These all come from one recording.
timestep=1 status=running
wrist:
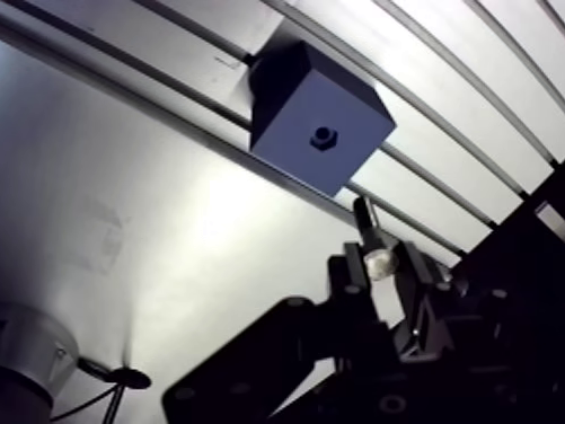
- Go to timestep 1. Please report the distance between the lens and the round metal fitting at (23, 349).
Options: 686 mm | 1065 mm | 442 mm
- 442 mm
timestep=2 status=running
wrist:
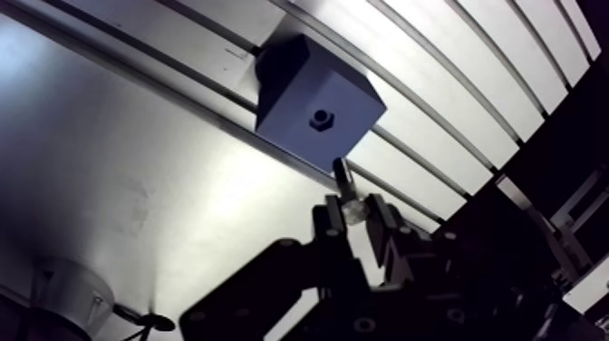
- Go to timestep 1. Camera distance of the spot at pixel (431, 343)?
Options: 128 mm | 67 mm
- 128 mm
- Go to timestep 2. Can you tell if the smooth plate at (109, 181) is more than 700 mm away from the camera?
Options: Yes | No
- No
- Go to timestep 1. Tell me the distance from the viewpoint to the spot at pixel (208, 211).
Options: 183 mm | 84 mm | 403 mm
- 403 mm
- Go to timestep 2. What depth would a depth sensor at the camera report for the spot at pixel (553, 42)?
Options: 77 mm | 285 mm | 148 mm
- 285 mm
